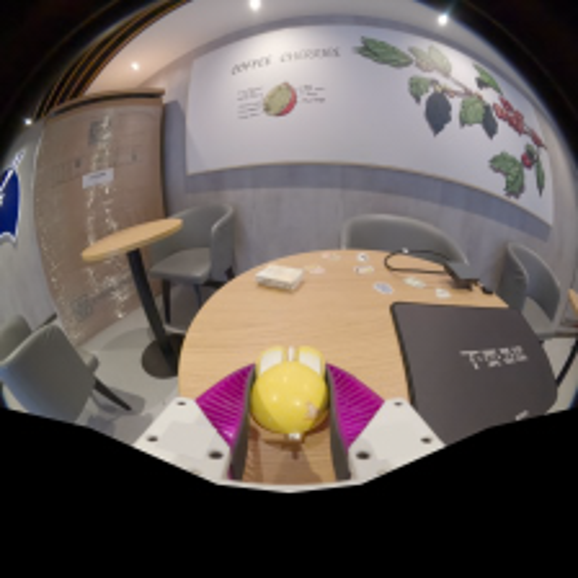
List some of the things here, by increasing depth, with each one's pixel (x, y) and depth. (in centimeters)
black power adapter: [463, 274]; 32.7 cm
white sticker: [383, 287]; 35.3 cm
white small box: [277, 277]; 35.7 cm
gray chair: [365, 230]; 103.7 cm
gray chair: [202, 254]; 158.7 cm

